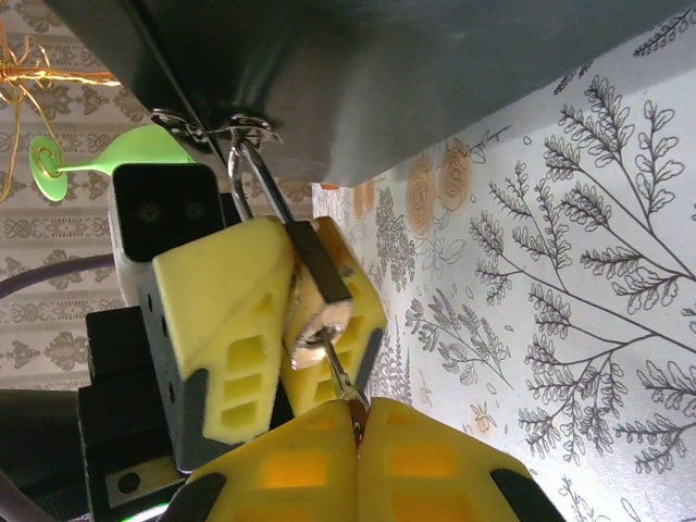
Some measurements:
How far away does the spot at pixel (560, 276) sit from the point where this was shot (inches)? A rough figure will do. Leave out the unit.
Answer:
5
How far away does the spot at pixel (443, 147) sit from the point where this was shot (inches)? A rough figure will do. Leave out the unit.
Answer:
7
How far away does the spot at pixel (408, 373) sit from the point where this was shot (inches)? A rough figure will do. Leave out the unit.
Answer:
10
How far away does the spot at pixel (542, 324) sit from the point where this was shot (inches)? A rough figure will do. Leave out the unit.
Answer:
5
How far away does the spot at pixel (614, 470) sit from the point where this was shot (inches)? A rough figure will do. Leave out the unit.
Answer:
4
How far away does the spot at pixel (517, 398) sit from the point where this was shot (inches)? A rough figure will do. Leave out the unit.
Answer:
5
